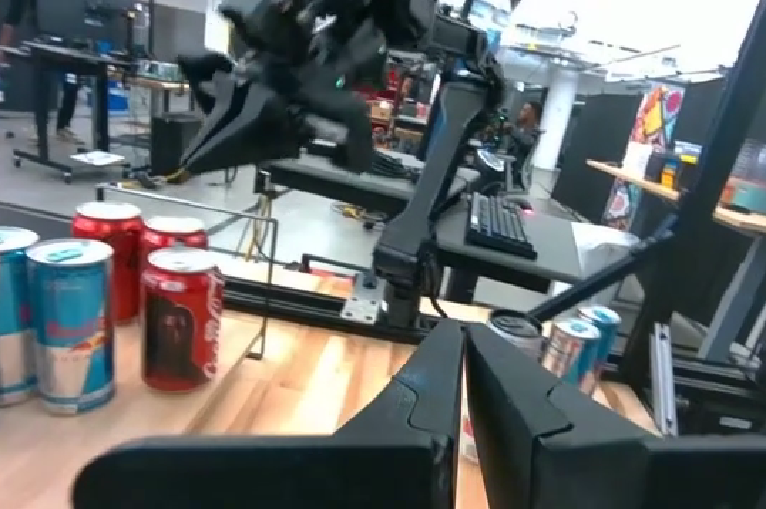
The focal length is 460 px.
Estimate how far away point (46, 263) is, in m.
0.33
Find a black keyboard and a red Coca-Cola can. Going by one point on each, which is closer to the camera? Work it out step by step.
Black keyboard: pixel (497, 233), depth ≈ 99.2 cm
Red Coca-Cola can: pixel (181, 276), depth ≈ 37.8 cm
Comparison: 37.8 < 99.2
Answer: red Coca-Cola can
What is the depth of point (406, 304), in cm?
67.0
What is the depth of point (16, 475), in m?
0.31
